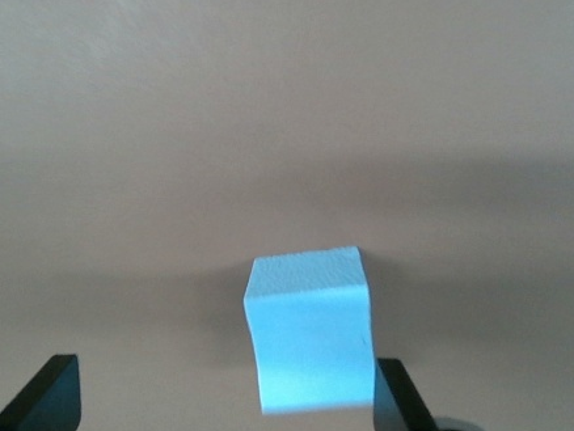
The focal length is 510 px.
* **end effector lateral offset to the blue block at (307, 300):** 31 mm right
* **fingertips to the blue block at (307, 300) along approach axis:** 68 mm
